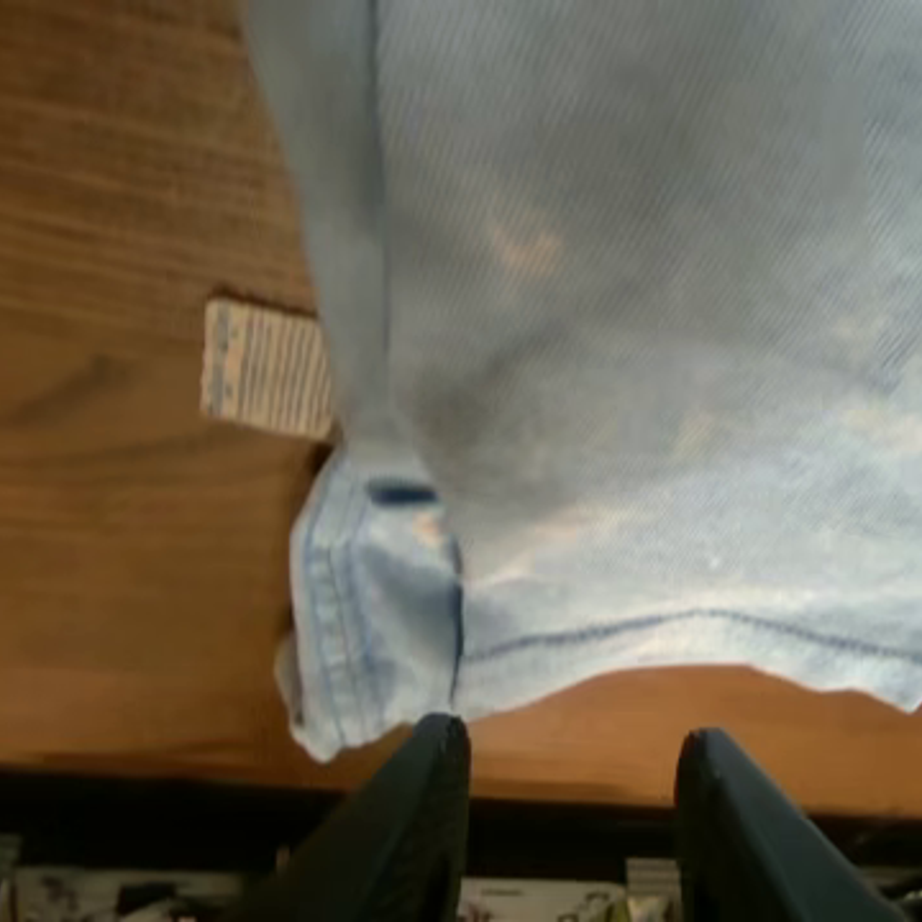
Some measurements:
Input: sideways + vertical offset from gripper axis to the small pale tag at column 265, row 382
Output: left 5.0 cm / up 2.4 cm
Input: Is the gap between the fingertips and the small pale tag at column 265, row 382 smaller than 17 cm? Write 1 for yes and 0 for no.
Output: 1
